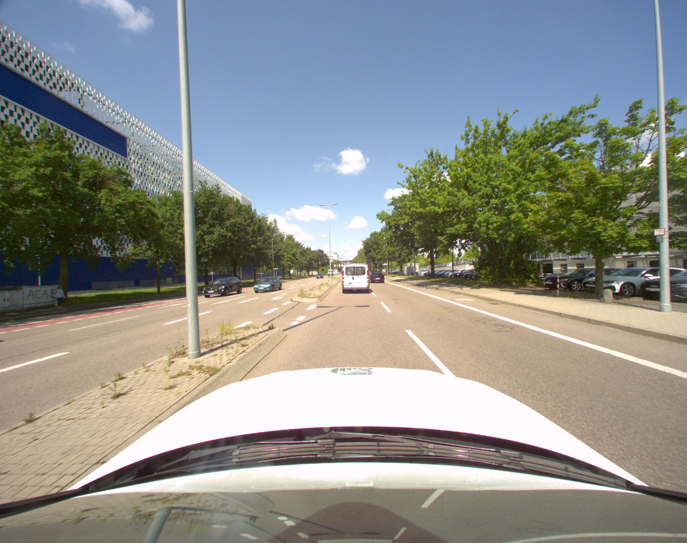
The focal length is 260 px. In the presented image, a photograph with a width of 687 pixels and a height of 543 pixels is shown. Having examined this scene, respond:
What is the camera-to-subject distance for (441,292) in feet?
57.6

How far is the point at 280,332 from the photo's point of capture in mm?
6122

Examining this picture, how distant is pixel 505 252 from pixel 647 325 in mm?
15160

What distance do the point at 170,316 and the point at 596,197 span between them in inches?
687

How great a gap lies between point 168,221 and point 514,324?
111 feet

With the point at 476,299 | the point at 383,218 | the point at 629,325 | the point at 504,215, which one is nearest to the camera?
the point at 629,325

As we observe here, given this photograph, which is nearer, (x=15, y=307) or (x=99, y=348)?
(x=99, y=348)

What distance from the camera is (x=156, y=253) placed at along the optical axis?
98.6 feet

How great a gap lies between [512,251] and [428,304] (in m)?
12.1

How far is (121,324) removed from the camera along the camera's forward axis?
9647 mm

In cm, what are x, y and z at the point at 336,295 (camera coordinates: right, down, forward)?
(-73, 157, 1606)

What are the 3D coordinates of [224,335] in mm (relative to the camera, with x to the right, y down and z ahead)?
(-2690, 1413, 5593)

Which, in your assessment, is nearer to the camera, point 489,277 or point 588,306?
point 588,306

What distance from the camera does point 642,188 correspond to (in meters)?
10.2

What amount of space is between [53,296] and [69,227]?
216 inches

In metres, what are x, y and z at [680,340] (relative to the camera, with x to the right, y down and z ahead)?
(6.87, 1.43, 5.32)

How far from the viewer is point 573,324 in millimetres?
6983

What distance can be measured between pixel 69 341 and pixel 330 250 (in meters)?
27.9

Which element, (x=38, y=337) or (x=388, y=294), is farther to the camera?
(x=388, y=294)

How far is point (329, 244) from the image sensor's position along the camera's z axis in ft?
111

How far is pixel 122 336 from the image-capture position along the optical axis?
23.5 ft

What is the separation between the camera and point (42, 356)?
18.3 ft

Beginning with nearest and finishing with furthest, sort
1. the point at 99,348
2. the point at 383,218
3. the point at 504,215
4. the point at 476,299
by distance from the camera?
1. the point at 99,348
2. the point at 476,299
3. the point at 504,215
4. the point at 383,218
